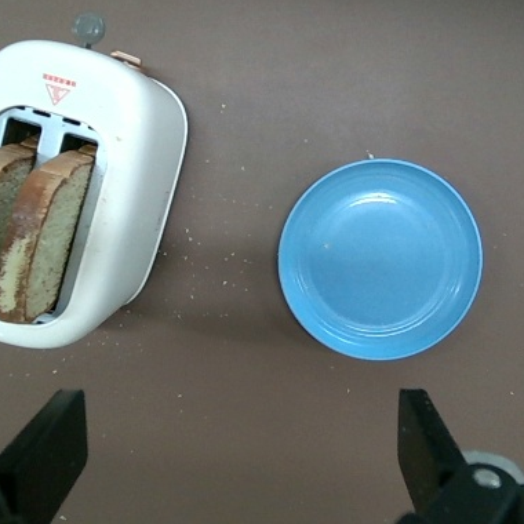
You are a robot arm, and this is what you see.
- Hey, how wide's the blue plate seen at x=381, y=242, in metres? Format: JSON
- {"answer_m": 0.197}
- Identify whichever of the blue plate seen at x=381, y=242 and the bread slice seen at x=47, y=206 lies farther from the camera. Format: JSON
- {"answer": "blue plate"}
